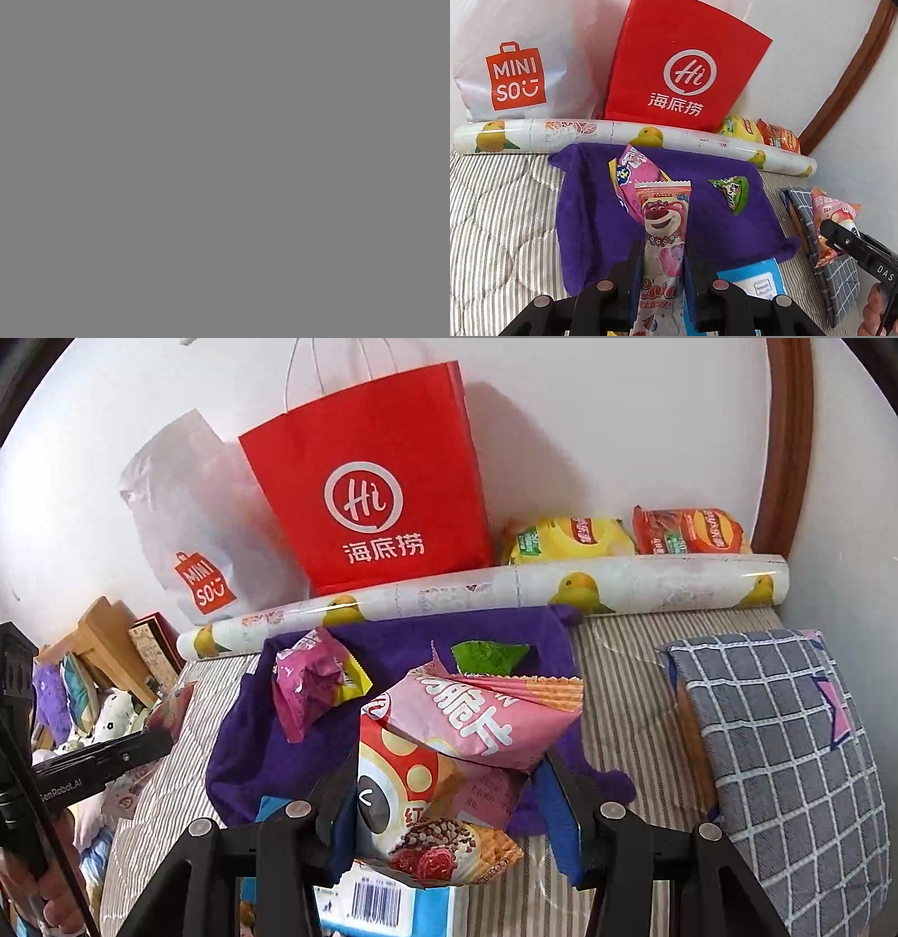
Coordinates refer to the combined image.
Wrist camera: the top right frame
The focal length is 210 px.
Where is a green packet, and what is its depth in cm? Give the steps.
Location: (731, 192)
Opposite edges: (724, 197), (747, 179)
Apparent size = √((747 - 724)² + (197 - 179)²) = 29 px
True size ≈ 4.8 cm
Distance from the camera = focal length · true size / apparent size = 210 · 4.8 / 29 = 34.8 cm
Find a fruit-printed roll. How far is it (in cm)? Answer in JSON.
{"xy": [603, 133], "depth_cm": 28.7}
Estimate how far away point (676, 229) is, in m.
0.11
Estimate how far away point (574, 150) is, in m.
0.27
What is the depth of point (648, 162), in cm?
26.5
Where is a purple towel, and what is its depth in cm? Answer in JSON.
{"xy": [596, 228], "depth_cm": 25.1}
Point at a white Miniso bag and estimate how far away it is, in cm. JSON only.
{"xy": [511, 57], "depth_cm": 17.3}
